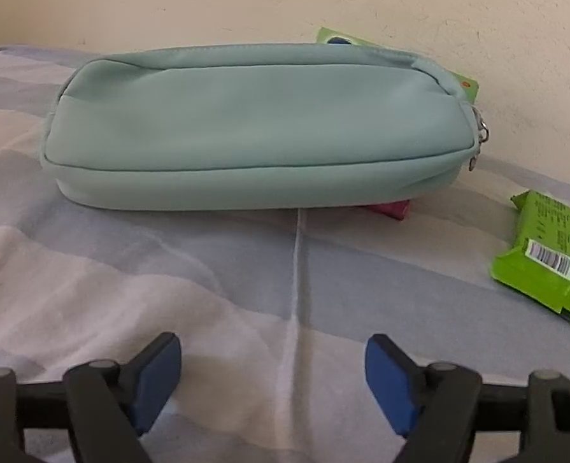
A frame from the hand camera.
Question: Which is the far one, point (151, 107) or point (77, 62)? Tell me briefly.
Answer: My answer is point (77, 62).

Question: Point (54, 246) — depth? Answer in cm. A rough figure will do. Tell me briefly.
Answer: About 20 centimeters.

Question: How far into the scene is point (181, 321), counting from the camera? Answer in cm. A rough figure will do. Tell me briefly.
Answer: About 18 centimeters.

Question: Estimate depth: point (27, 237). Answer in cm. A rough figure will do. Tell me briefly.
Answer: Looks like 20 centimeters.

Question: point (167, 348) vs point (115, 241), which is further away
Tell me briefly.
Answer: Point (115, 241) is deeper.

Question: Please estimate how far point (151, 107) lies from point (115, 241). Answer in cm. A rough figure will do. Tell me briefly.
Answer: ~7 centimeters

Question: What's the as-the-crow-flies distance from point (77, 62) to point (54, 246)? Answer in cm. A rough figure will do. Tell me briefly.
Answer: Close to 29 centimeters.

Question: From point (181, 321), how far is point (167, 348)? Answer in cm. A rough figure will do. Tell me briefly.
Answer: Approximately 5 centimeters.

